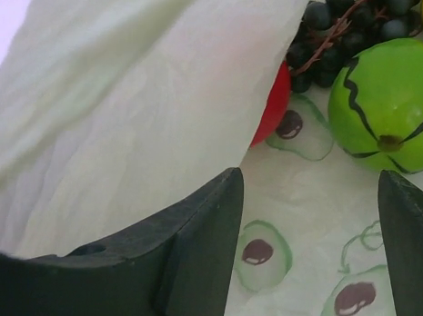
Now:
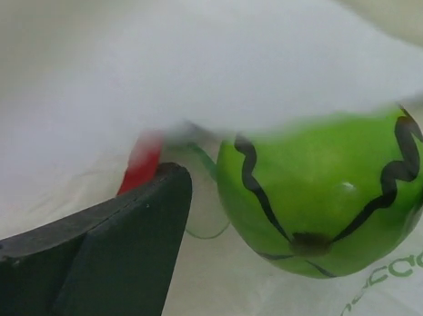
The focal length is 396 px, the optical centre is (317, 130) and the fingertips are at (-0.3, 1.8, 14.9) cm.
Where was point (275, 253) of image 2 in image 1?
[366, 151]
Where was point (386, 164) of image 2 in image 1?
out of view
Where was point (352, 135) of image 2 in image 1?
[418, 78]
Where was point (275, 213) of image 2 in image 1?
[369, 123]
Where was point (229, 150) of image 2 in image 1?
[339, 87]
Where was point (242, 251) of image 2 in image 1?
[343, 161]
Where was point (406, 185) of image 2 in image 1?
out of view
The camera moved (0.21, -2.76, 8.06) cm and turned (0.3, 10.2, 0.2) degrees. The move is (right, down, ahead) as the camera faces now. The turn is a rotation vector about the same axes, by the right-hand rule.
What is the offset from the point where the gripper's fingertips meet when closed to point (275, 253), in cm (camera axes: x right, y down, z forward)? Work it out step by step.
Match in image 1: (366, 151)
Lens distortion: small
Without the rotation = (366, 151) rotated by (-0.3, -10.2, -0.2) degrees = (295, 153)
Disparity in y = 153 - 253 = -100 px
Pixels from centre = 153 - 130 = 23 px
Depth = (focal length × move down - pixels from centre × move ahead) / disparity = (396 × (-2.76) - 23 × 8.06) / (-100) = (-1092.96 - 185.38) / (-100) = -1278.34 / (-100) = 12.8 cm
Right of the camera = (x - centre x) × depth / focal length = (275 - 317) × 12.8 / 396 = -1.4 cm
Down from the camera = (y - centre y) × depth / focal length = (253 - 130) × 12.8 / 396 = 4.0 cm
Offset = (right, down, depth) - fingertips = (-1.4, 4.0, 12.8) - (-0.3, 1.8, 14.9) = (-1.1, 2.2, -2.1) cm
Would closing now pinch that exact spot? maybe
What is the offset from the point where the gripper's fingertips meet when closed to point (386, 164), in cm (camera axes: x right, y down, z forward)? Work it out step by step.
Match in image 1: out of view, so can't triangulate
Depth ≈ 13.0 cm
Right of the camera = (x - centre x) × depth / focal length = (386 - 317) × 13.0 / 396 = 2.3 cm
Down from the camera = (y - centre y) × depth / focal length = (164 - 130) × 13.0 / 396 = 1.1 cm
Offset = (right, down, depth) - fingertips = (2.3, 1.1, 13.0) - (-0.3, 1.8, 14.9) = (2.6, -0.7, -1.9) cm
Would closing now pinch that exact spot? no
